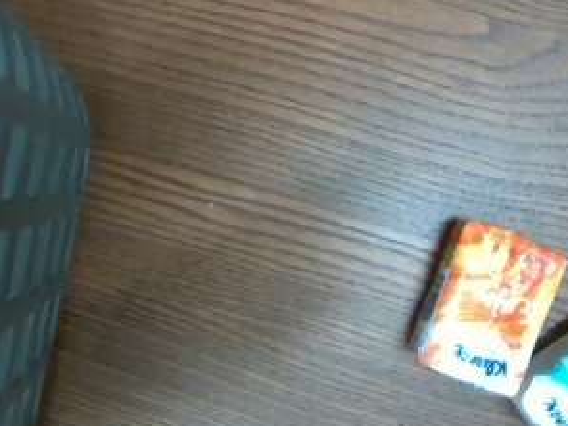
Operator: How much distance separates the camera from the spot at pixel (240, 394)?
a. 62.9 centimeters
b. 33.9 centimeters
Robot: b
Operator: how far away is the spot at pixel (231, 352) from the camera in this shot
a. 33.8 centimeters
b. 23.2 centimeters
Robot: a
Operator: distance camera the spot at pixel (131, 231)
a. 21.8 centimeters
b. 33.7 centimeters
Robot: b
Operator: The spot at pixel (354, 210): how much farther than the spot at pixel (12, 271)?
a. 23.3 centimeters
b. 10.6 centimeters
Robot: b
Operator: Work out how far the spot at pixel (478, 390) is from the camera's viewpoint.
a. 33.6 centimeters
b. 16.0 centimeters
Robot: a
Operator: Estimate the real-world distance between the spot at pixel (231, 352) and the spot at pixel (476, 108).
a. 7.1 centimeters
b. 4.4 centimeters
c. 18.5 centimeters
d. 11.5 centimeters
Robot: c
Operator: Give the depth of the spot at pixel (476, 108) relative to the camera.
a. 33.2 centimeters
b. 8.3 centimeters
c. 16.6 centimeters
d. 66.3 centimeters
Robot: a
